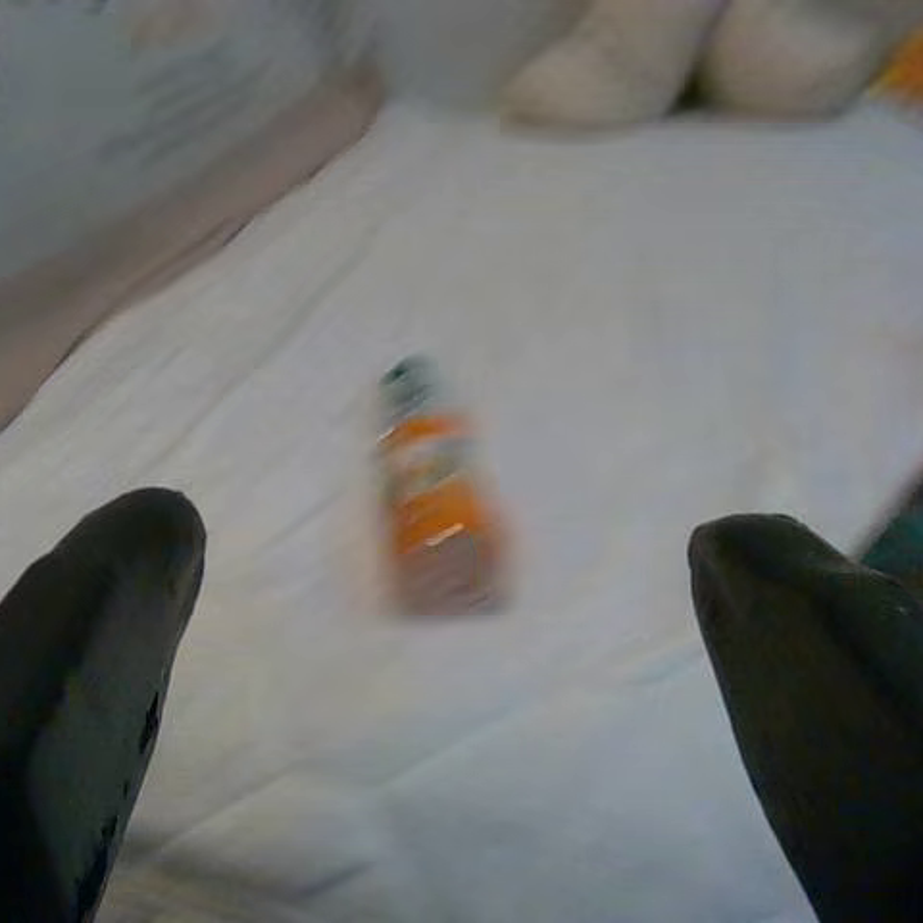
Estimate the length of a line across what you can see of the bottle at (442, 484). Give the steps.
Actual size ≈ 4.9 cm
Opposite edges: (380, 490), (478, 481)
Apparent size = sqrt((478 - 380)^2 + (490 - 481)^2) = 98 px
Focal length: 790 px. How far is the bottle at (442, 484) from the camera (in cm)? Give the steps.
Distance = focal length * actual size / apparent size = 790 * 4.9 / 98 = 39.5 cm
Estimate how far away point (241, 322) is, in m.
0.644
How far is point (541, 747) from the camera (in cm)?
33.1
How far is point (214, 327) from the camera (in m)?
0.637
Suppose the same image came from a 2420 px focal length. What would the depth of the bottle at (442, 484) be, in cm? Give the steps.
Distance = focal length * actual size / apparent size = 2420 * 4.9 / 98 = 121.0 cm
